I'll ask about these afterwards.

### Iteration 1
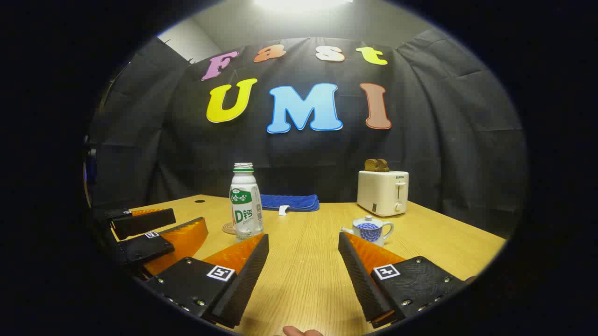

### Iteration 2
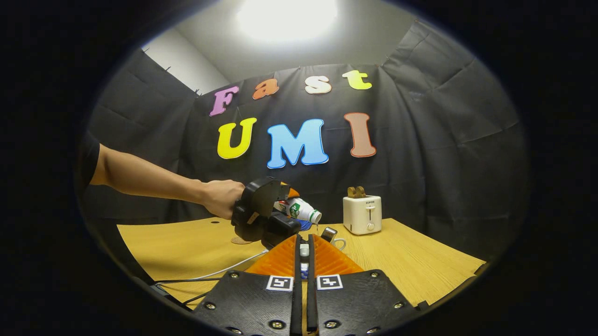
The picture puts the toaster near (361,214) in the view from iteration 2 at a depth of 49.0cm.
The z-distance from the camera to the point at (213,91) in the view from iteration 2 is 113.7cm.
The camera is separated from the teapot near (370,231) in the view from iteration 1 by 21.9cm.
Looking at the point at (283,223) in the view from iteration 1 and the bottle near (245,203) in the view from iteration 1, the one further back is the point at (283,223) in the view from iteration 1.
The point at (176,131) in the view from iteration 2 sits 86.0cm from the camera.
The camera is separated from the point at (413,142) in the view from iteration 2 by 64.4cm.
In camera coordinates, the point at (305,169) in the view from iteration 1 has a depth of 67.7cm.
